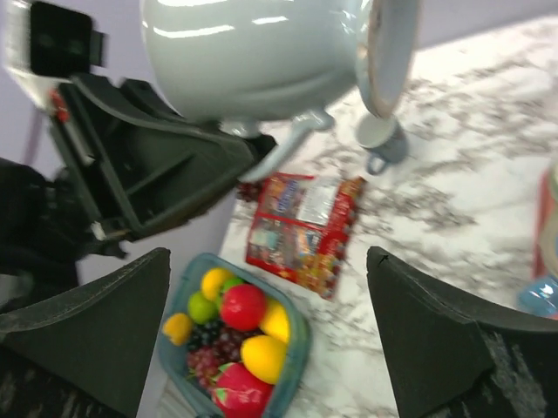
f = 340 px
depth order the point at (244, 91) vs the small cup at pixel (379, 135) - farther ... small cup at pixel (379, 135)
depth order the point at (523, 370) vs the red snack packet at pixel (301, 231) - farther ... red snack packet at pixel (301, 231)
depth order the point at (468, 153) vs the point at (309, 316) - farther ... point at (309, 316)
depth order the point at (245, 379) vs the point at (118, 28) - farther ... point at (118, 28)
